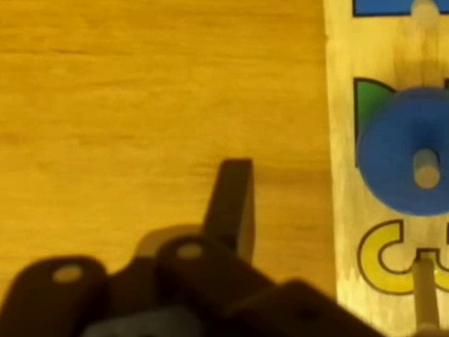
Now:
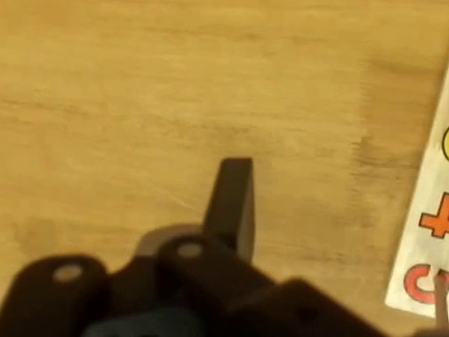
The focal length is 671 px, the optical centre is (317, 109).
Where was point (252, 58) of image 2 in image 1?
[18, 172]
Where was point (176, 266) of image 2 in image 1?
on the gripper
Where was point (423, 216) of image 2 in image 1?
out of view
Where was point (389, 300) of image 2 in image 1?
out of view
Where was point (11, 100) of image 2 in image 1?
out of view
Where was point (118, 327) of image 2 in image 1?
on the gripper
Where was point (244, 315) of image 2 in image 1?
on the gripper
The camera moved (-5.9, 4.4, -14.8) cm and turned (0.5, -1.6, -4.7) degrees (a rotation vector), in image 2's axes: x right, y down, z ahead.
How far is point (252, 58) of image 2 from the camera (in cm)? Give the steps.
Match in image 1: (18, 172)
Lens distortion: small
Corrected for the turn = (18, 172) rotated by (-0.5, 1.6, 4.7) degrees = (36, 153)
Disparity in x = 36 - 252 = -216 px
Pixels from centre = 36 - 317 = -281 px
Depth = (focal length · move right - pixels from centre · move ahead) / disparity = (671 · (-5.9) - (-281) · (-14.8)) / (-216) = (-3958.9 - 4158.8) / (-216) = -8117.7 / (-216) = 37.6 cm
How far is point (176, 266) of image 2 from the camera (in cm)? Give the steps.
Match in image 1: it moves with the camera, so can't triangulate
Depth ≈ 10.8 cm
